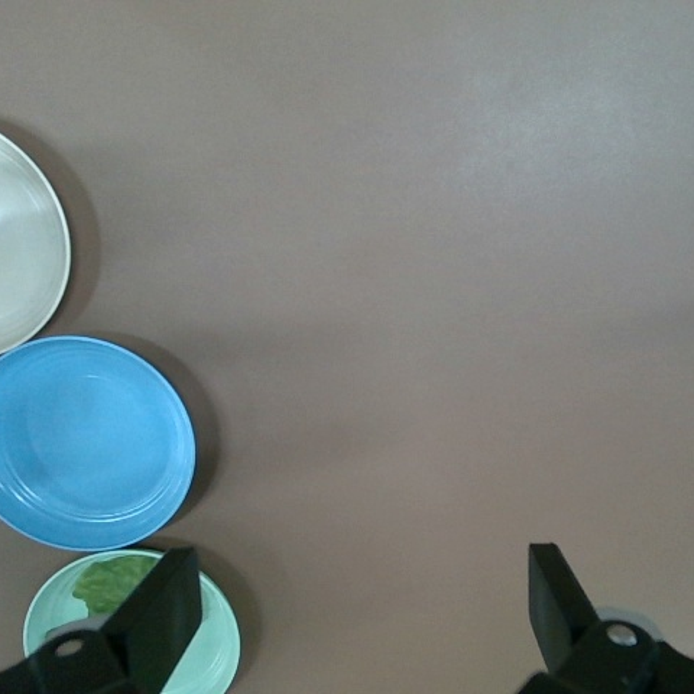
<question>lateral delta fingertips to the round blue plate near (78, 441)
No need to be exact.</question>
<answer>left 28 centimeters</answer>
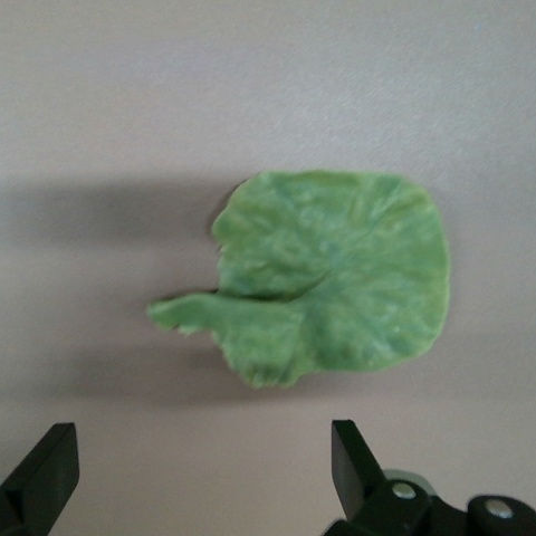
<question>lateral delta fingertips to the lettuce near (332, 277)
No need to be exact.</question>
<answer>right 6 centimeters</answer>
